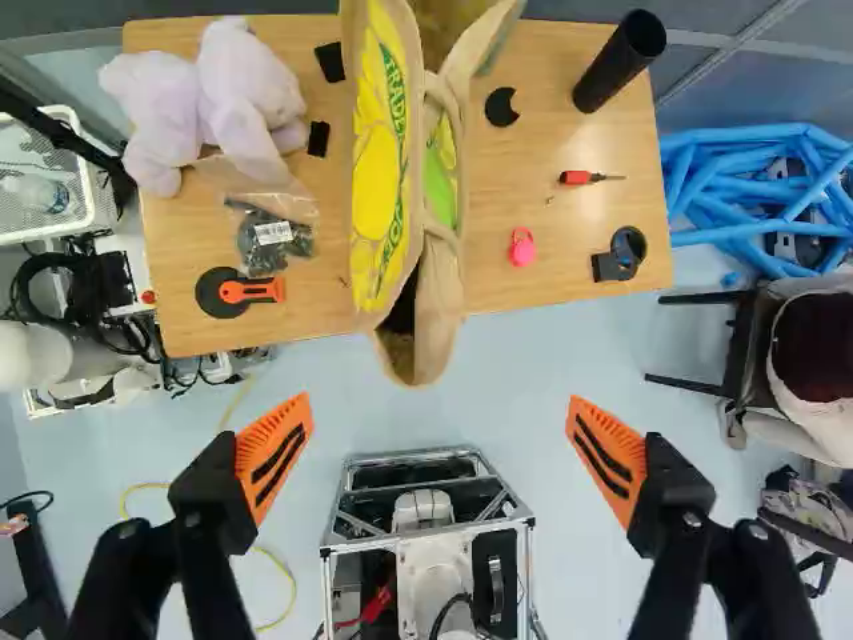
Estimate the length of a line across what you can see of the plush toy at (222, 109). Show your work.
True size: about 25.6 cm
Endpoints: (131, 136), (297, 87)
Apparent size = sqrt((297 - 131)^2 + (136 - 87)^2) = 173 px
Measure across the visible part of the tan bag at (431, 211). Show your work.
True size: about 31.4 cm
Endpoints: (431, 72), (431, 380)
Apparent size = 380 - 72 = 308 px
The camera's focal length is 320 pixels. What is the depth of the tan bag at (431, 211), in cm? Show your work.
Distance from the camera = focal length * true size / apparent size = 320 * 31.4 / 308 = 32.6 cm
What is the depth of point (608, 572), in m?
1.481
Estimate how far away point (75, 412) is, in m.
1.071
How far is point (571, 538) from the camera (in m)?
1.442
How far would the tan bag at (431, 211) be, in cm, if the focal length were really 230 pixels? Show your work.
Distance from the camera = focal length * true size / apparent size = 230 * 31.4 / 308 = 23.4 cm
